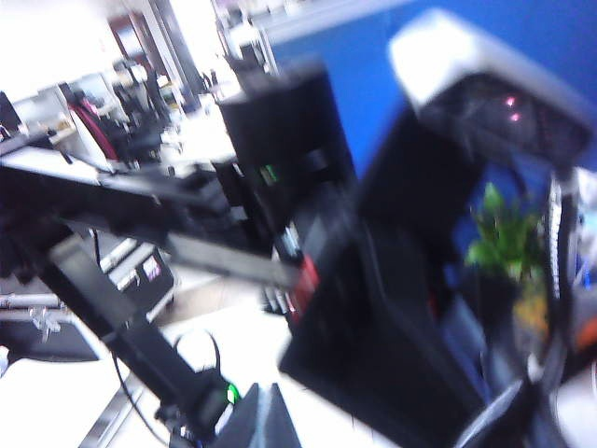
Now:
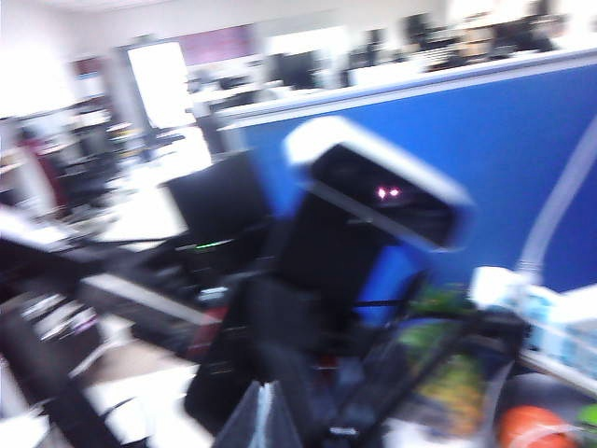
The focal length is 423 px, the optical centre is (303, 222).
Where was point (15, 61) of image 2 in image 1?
[54, 24]
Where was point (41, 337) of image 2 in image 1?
[103, 275]
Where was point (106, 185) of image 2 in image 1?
[156, 139]
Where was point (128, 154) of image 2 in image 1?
[172, 106]
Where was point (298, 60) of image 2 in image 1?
out of view
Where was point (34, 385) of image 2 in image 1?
[101, 321]
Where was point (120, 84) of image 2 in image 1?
[157, 38]
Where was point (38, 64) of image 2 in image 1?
[77, 25]
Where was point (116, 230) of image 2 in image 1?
hidden
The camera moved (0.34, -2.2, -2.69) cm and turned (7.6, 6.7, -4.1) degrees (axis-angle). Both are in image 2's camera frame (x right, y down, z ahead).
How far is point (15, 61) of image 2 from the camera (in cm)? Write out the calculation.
Match in image 1: (54, 24)
Lens distortion: small
Without the rotation = (54, 24) rotated by (-7.6, -6.7, 4.1) degrees = (13, 58)
Shift in y = 58 - 61 = -3 px, too small to triangulate
Estimated depth ≈ 453.1 cm
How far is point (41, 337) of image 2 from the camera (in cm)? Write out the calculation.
Match in image 1: (103, 275)
Lens distortion: small
Without the rotation = (103, 275) rotated by (-7.6, -6.7, 4.1) degrees = (27, 321)
Shift in y = 321 - 337 = -16 px
Pixels from centre = 321 - 222 = 99 px
Depth = (focal length × move down - pixels from centre × move ahead) / shift = (423 × (-2.2) - 99 × (-2.69)) / (-16) = (-930.6 - (-266.31)) / (-16) = -664.29 / (-16) = 41.5 cm
